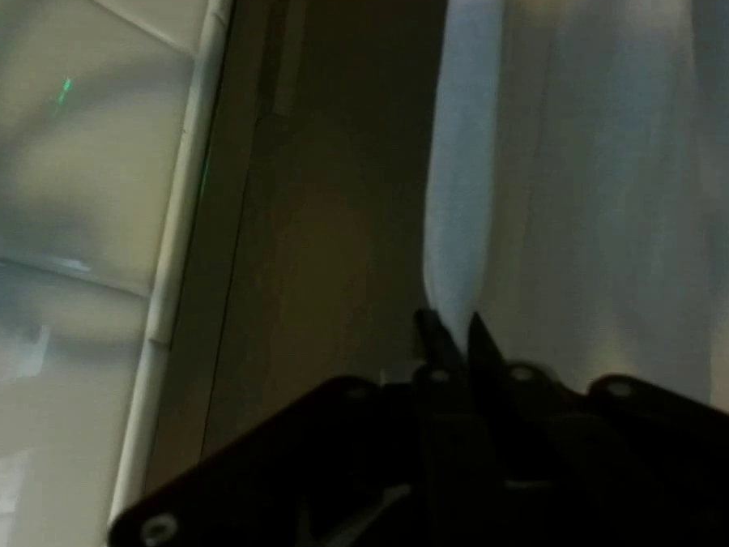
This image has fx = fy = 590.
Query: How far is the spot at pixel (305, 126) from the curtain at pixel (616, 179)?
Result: approx. 21.8 centimeters
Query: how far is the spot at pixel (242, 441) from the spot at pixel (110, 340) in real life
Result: approx. 13.8 centimeters
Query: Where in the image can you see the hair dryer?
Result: I'd need a view that shows the hair dryer, and this one doesn't.
